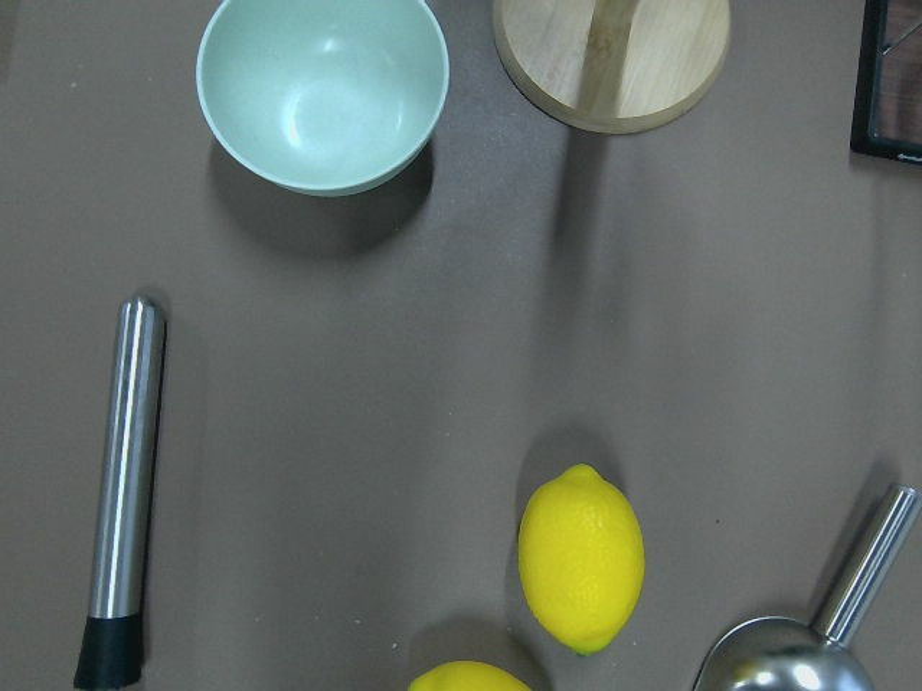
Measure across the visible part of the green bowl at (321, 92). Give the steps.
True size ≈ 12.8 cm
Edges: (199, 97), (444, 97)
Size in the image = 444 - 199 = 245 px
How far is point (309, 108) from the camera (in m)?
0.40
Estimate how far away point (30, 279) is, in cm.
39.1
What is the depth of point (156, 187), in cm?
40.1
